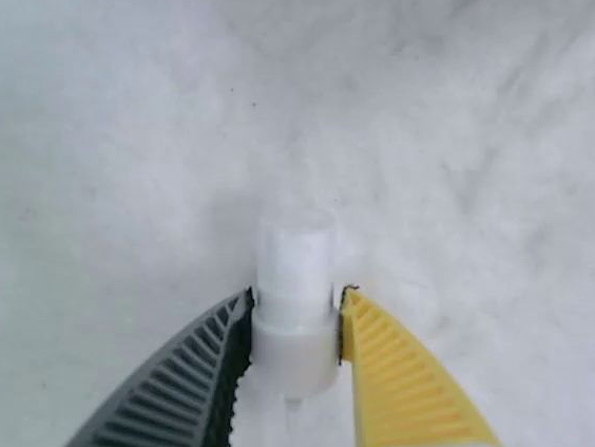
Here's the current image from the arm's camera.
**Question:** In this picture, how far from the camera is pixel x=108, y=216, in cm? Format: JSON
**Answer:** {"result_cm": 15.2}

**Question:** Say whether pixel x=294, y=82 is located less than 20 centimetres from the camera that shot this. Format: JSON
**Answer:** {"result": true}

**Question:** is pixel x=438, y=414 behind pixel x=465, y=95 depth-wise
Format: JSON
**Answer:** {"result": false}

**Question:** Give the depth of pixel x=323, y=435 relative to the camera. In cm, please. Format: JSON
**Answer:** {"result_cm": 14.6}

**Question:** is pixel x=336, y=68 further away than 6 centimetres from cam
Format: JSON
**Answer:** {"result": true}

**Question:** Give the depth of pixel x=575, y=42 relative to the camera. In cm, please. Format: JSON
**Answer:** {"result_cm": 13.3}

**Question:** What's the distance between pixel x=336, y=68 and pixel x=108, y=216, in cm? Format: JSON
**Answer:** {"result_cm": 8.4}

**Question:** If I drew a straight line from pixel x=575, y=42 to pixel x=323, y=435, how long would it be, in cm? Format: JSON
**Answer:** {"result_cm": 13.5}

